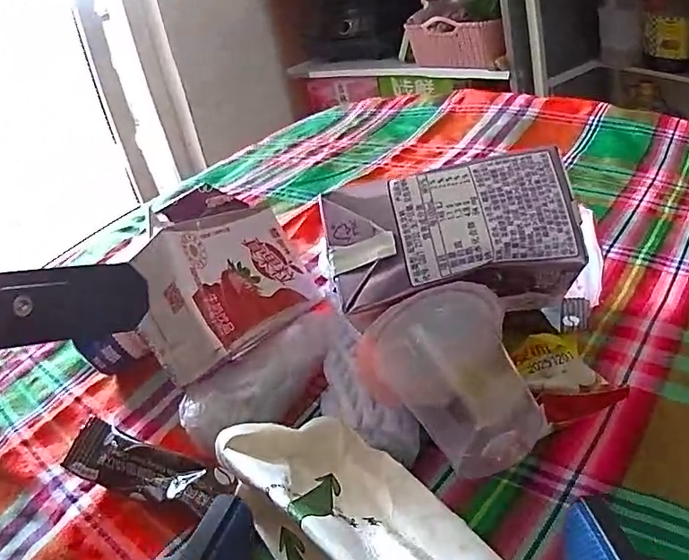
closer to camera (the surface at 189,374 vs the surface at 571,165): surface at 189,374
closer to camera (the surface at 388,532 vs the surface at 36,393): surface at 388,532
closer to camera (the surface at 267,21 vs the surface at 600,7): surface at 600,7
